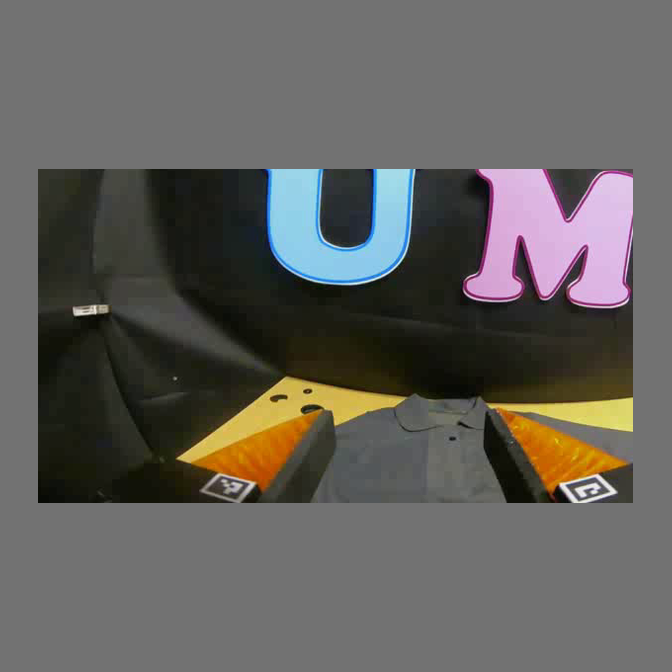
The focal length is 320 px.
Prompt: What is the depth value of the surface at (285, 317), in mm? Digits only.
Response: 720

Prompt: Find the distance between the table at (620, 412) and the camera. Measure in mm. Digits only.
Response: 506

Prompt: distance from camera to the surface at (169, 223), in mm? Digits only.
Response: 703

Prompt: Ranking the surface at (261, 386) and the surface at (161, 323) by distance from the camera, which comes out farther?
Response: surface at (261, 386)

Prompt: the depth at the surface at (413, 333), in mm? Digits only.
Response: 625

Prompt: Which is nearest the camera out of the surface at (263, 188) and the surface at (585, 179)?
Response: surface at (585, 179)

